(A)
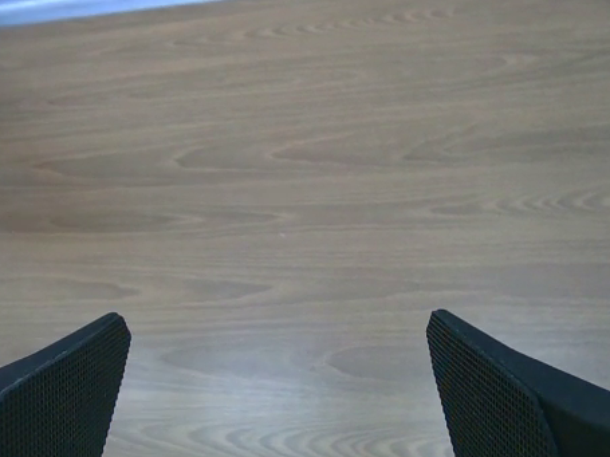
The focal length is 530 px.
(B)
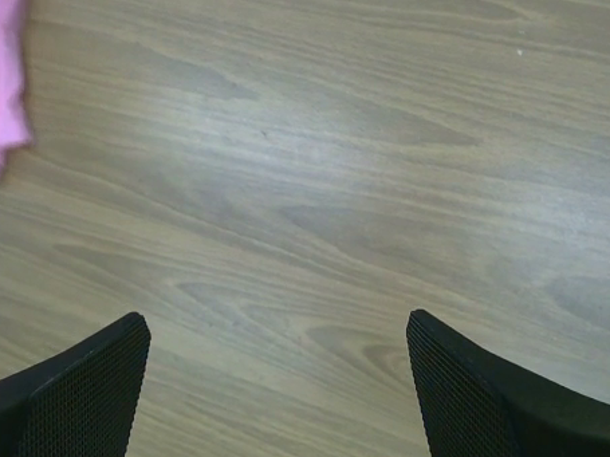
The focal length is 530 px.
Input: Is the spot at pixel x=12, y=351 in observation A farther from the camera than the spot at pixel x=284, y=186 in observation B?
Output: Yes.
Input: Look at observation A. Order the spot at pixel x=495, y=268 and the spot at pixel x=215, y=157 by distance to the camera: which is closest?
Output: spot at pixel x=495, y=268
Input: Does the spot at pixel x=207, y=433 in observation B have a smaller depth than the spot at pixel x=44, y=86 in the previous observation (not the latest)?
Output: Yes.
